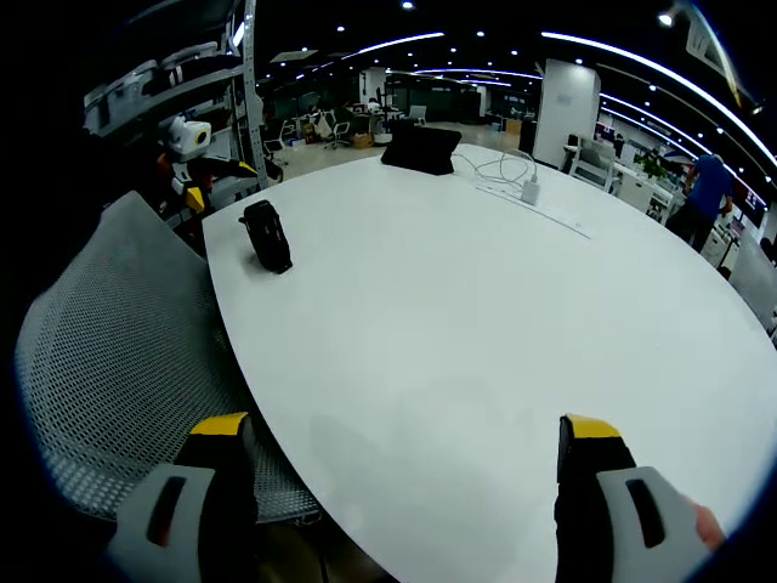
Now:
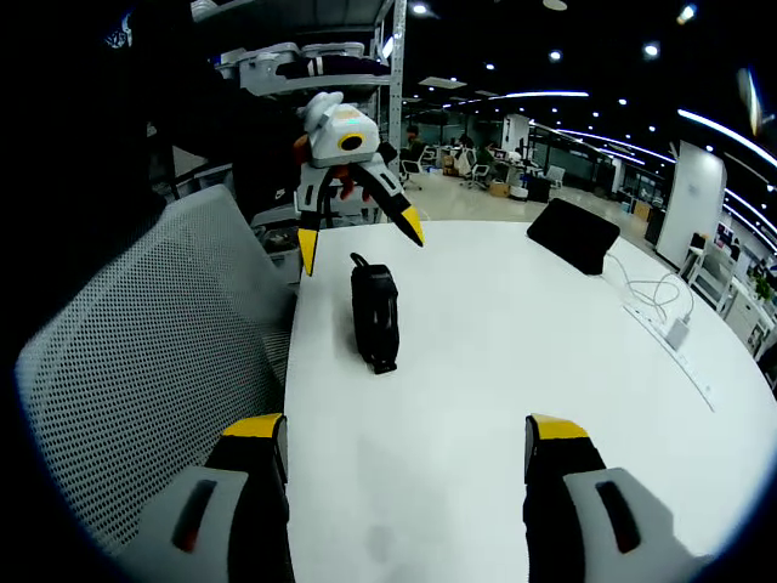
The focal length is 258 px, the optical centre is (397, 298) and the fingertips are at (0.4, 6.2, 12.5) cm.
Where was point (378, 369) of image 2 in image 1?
[280, 270]
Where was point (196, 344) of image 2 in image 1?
[149, 316]
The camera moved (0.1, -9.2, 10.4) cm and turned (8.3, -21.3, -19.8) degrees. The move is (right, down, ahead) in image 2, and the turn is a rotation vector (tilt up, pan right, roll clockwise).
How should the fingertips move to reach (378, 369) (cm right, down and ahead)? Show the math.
In image 1: (280, 270)
Lens distortion: too large to triangulate
Depth ≈ 25.8 cm
Right of the camera = (x - centre x) × depth / focal length = (378 - 397) × 25.8 / 258 = -1.9 cm
Down from the camera = (y - centre y) × depth / focal length = (369 - 298) × 25.8 / 258 = 7.1 cm
From the fingertips = (right, down, depth) - fingertips = (-1.9, 7.1, 25.8) - (0.4, 6.2, 12.5) = (-2.3, 0.9, 13.3) cm
If I closed now, would that point be between the fingertips? no
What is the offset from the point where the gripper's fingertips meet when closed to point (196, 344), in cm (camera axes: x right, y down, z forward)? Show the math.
In image 1: (149, 316)
Lens distortion: too large to triangulate
Depth ≈ 17.1 cm
Right of the camera ≈ -17.5 cm
Down from the camera ≈ 3.9 cm
From the fingertips = (right, down, depth) - fingertips = (-17.5, 3.9, 17.1) - (0.4, 6.2, 12.5) = (-17.9, -2.3, 4.6) cm
If I closed now, would that point be between the fingertips? no
